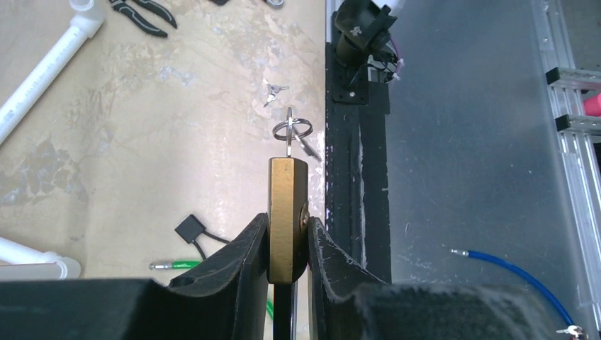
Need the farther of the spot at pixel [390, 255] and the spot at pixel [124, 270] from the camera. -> spot at pixel [390, 255]
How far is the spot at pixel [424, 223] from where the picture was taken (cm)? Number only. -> 53.4
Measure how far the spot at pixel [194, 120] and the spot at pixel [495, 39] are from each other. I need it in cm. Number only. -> 67.2
